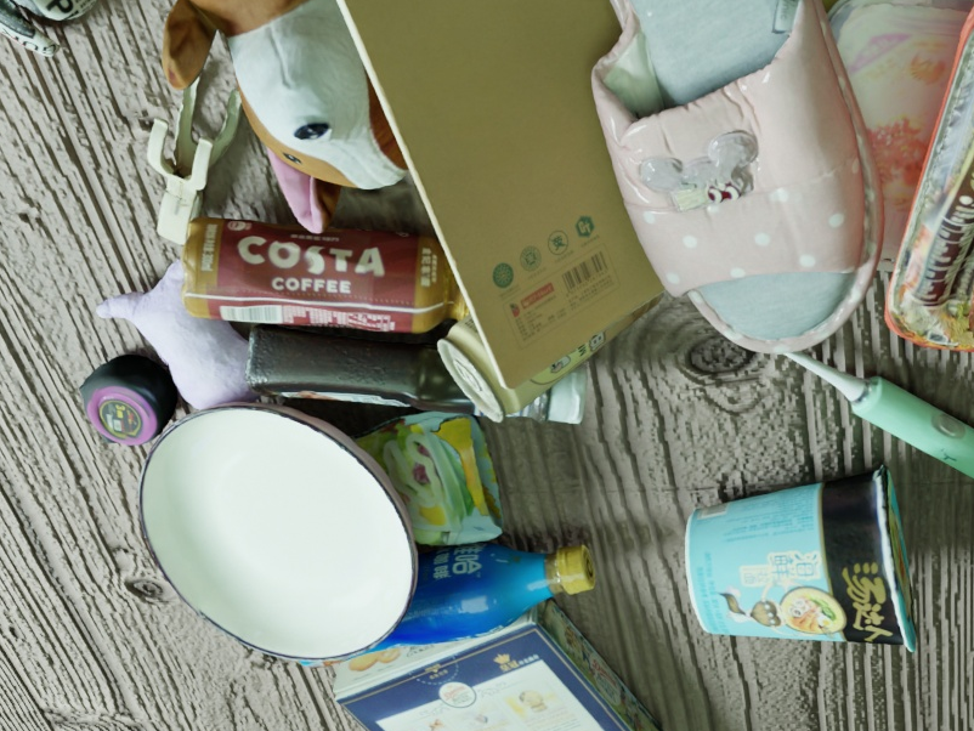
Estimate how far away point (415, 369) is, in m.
0.64
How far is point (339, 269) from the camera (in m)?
0.60
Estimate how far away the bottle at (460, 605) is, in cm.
76.3
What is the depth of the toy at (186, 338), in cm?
69.1
